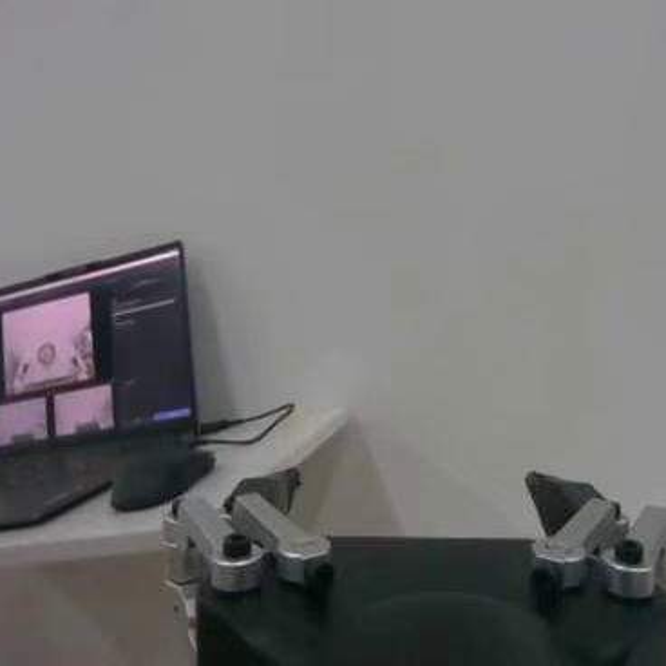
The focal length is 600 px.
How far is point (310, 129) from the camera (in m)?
0.724
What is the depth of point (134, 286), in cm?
76.8
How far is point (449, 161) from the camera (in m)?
0.691
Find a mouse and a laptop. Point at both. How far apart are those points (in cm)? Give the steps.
Mouse: at (160, 475), depth ≈ 49.0 cm
Laptop: at (87, 400), depth ≈ 76.9 cm
Gap across the image ≈ 20.7 cm
Depth gap = 76.9 − 49.0 = 27.9 cm
Straight-line distance = √(gap across the image² + depth gap²) = √(20.7² + 27.9²) = 34.7 cm
